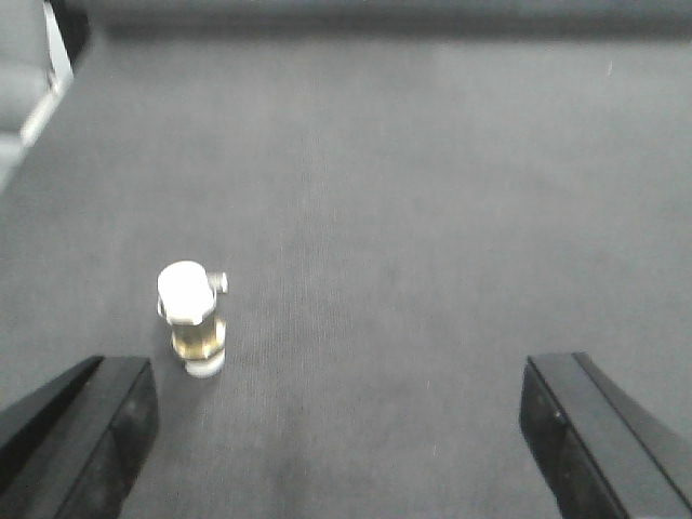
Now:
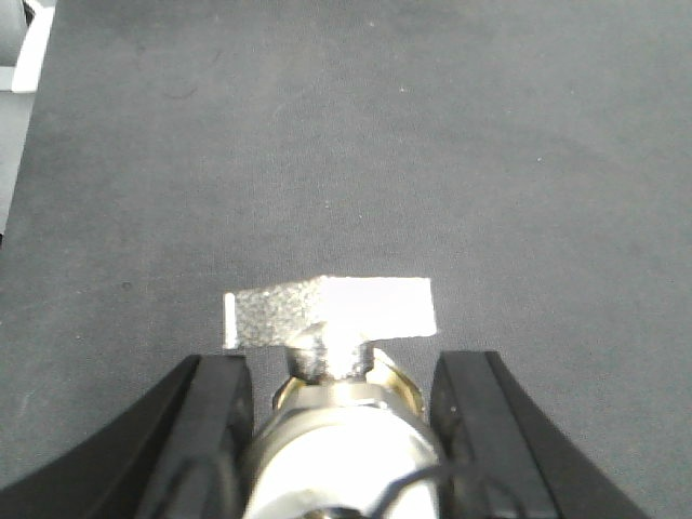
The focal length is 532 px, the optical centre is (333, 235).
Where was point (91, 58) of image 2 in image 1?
[101, 92]
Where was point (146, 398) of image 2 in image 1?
on the gripper
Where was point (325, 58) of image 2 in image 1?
[314, 104]
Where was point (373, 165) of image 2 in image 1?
[351, 179]
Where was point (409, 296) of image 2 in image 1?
moved
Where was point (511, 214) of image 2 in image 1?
[481, 223]
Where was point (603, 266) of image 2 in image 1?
[572, 268]
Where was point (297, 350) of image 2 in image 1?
moved
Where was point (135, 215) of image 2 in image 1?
[116, 203]
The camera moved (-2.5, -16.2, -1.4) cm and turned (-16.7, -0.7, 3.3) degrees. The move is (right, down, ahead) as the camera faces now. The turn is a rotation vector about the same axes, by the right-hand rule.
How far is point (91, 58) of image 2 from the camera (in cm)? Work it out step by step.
Same point in image 1: (101, 92)
Lens distortion: small
With the camera's turn undone = (101, 92) rotated by (16.7, 0.7, -3.3) degrees = (65, -76)
Shift in y = -76 − 58 = -134 px
Pixels from centre = -76 − 235 = -311 px
Depth = (focal length × move down − pixels from centre × move ahead) ÷ shift = (532 × (-16.2) − (-311) × (-1.4)) ÷ (-134) = (-8618.4 − 435.4) ÷ (-134) = -9053.8 ÷ (-134) = 67.6 cm
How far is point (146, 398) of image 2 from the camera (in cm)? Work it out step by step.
Same point in image 1: it moves with the camera, so can't triangulate
Estimated depth ≈ 9.9 cm
